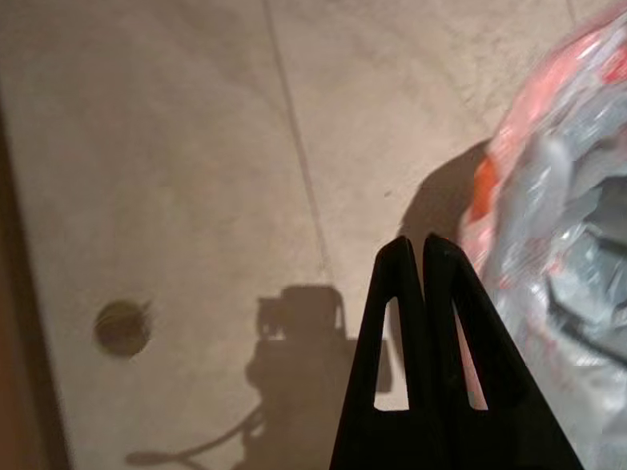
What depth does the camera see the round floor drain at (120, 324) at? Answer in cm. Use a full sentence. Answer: Relative to the camera, the round floor drain at (120, 324) sits at a depth of 56.6 centimeters.
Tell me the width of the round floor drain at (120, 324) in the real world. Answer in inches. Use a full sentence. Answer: The breadth of the round floor drain at (120, 324) is about 2.4 inches.
